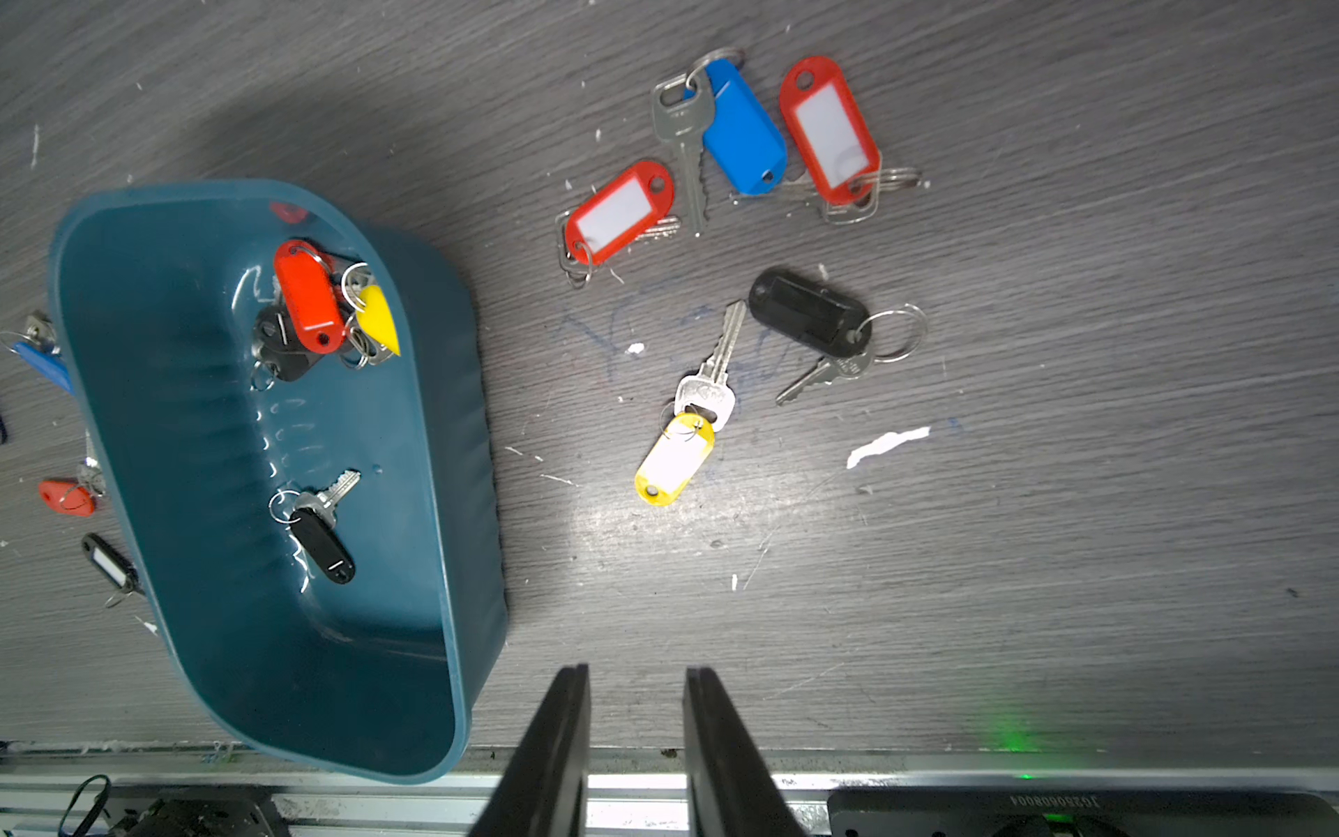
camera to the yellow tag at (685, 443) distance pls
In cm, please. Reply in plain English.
Seen from the camera, the yellow tag at (685, 443) lies at a depth of 21 centimeters.
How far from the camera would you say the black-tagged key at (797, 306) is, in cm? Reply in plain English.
The camera sees the black-tagged key at (797, 306) at a depth of 19 centimeters.
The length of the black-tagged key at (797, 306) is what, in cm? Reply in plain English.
The overall length of the black-tagged key at (797, 306) works out to 5 centimeters.
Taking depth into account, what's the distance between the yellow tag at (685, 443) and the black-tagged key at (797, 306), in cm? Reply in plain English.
The yellow tag at (685, 443) and the black-tagged key at (797, 306) are 7 centimeters apart.
